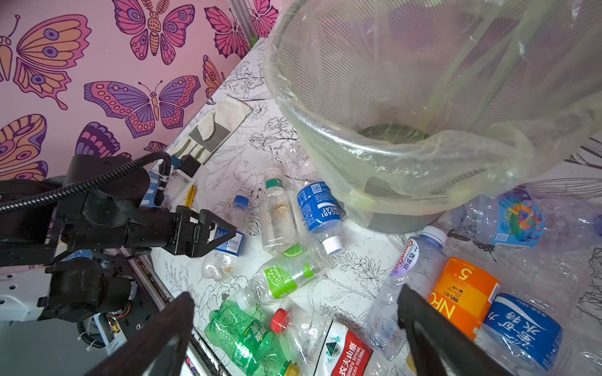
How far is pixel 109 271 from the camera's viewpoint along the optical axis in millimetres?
490

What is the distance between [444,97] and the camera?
32.6 centimetres

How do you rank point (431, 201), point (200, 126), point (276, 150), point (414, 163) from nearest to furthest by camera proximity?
point (414, 163) → point (431, 201) → point (276, 150) → point (200, 126)

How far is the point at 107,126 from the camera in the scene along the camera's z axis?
56.9cm

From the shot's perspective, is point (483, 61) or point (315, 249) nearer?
point (483, 61)

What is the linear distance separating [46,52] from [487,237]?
0.87 metres

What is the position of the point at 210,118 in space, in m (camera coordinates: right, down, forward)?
(-0.250, -0.182, 0.626)

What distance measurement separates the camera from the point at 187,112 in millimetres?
725

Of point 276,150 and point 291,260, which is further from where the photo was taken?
point 276,150

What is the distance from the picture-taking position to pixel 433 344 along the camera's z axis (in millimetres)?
74

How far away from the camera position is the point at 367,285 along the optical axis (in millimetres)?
354

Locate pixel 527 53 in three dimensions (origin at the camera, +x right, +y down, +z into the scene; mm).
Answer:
(234, -123, 213)

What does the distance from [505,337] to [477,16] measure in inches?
13.56

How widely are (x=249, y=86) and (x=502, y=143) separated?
0.65 meters

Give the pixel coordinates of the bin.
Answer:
[326,107]

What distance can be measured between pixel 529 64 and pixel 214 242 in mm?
436

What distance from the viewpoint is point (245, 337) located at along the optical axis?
12.56 inches

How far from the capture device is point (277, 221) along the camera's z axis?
1.321ft
